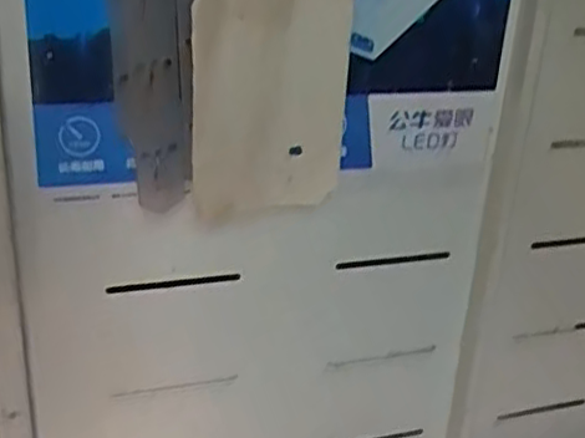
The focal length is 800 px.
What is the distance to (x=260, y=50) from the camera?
468 millimetres

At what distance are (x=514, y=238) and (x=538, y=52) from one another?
0.137 meters

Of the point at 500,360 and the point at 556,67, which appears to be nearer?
the point at 556,67

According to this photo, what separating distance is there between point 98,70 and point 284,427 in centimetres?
30.4

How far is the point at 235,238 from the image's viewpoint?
1.662 feet

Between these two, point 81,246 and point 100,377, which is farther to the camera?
point 100,377

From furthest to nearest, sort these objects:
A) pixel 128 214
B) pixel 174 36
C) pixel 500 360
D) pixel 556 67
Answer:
pixel 500 360 → pixel 556 67 → pixel 128 214 → pixel 174 36

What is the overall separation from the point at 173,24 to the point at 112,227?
12.6 centimetres

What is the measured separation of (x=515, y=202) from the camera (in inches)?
22.27

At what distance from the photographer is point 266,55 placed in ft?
1.550

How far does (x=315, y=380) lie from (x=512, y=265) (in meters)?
0.168

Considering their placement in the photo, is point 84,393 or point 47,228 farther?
point 84,393

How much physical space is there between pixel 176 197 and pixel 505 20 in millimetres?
240

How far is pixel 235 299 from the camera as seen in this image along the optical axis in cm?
54.2

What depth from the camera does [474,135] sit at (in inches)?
21.41

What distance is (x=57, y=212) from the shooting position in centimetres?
47.2

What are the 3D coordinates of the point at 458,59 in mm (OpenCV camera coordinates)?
(107, -103, 519)

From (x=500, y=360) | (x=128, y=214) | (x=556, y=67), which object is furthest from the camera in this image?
(x=500, y=360)

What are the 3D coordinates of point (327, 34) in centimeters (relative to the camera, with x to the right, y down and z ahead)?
(2.1, -10.9, 47.4)

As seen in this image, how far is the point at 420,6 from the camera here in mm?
499

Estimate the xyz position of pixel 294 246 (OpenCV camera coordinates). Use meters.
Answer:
(0.001, 0.019, 0.530)

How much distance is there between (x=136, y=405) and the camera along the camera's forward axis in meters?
0.550

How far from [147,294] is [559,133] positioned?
0.993ft
